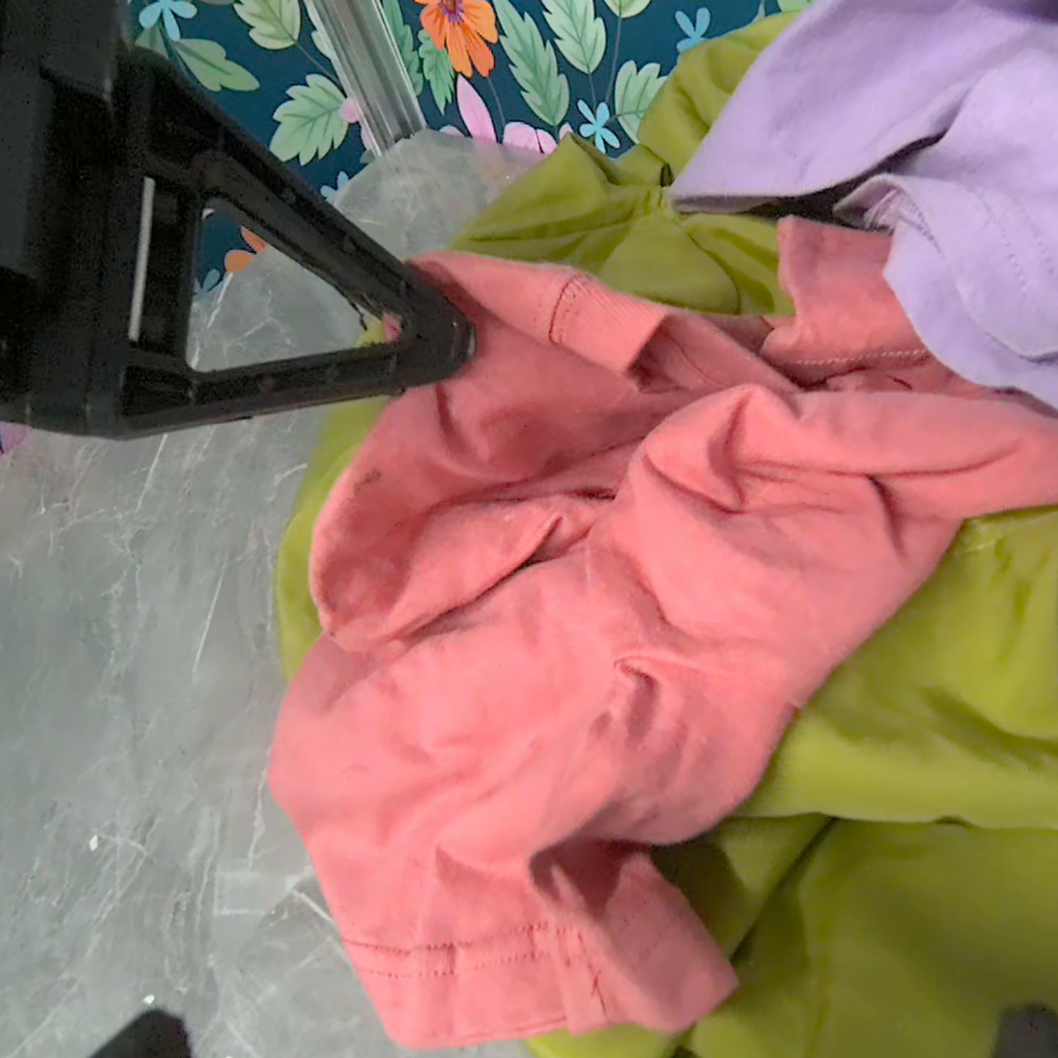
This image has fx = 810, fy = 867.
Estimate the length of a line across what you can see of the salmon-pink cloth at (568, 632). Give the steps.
Real span ≈ 23.8 cm
Edge pixels: (334, 914), (886, 252)
Span in the image = √((886 - 334)² + (914 - 252)²) = 862 px
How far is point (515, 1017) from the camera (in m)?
0.192
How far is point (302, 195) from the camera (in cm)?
16.8
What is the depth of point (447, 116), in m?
0.615
